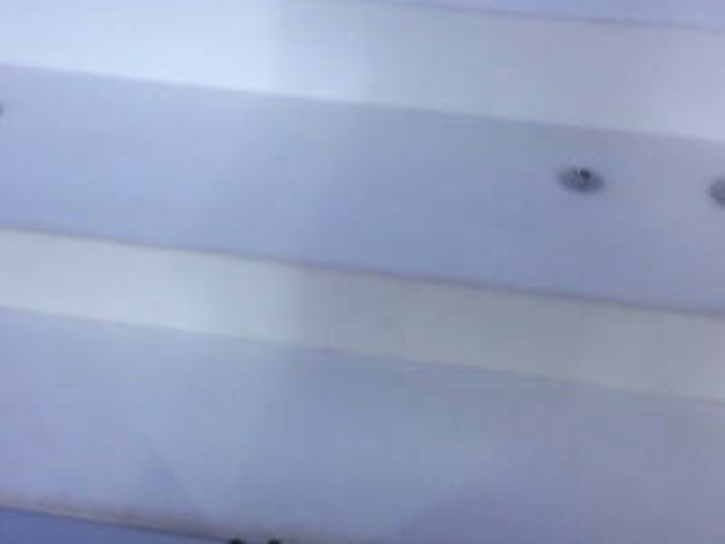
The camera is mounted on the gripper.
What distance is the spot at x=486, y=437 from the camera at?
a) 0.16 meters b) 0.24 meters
a) 0.16 meters

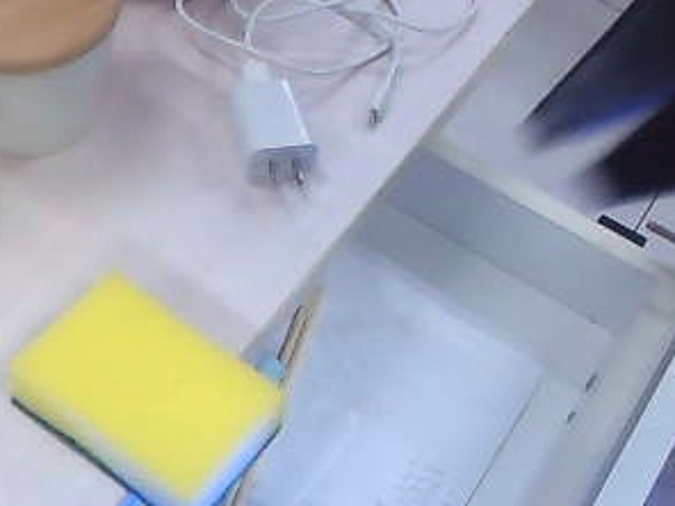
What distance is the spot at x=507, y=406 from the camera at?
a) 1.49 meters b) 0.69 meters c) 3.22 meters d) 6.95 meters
b) 0.69 meters

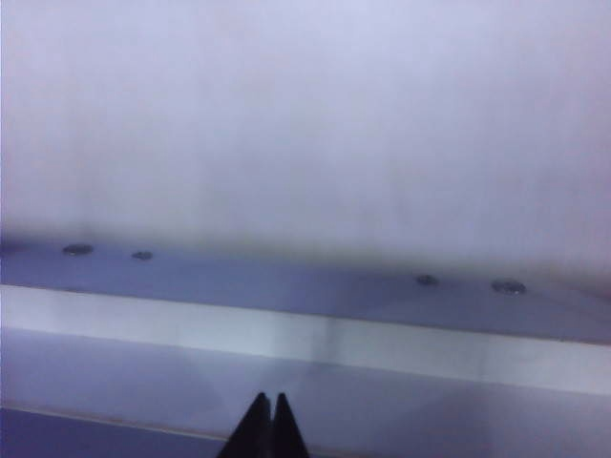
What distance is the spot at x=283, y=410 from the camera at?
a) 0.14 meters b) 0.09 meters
b) 0.09 meters

